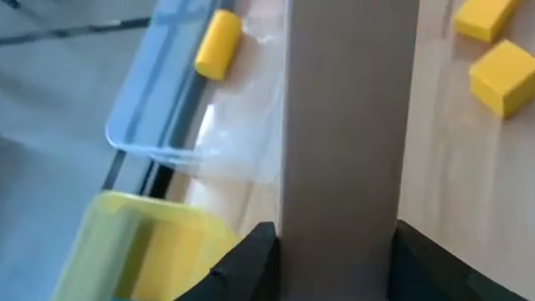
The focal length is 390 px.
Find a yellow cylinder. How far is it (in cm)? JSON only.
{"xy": [217, 49], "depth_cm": 37.3}
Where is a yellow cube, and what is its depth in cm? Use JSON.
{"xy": [504, 74], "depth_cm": 23.4}
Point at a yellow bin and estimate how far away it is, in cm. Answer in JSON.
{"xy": [151, 244], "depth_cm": 35.2}
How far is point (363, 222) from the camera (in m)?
0.091
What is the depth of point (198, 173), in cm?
35.9
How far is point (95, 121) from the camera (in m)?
2.080
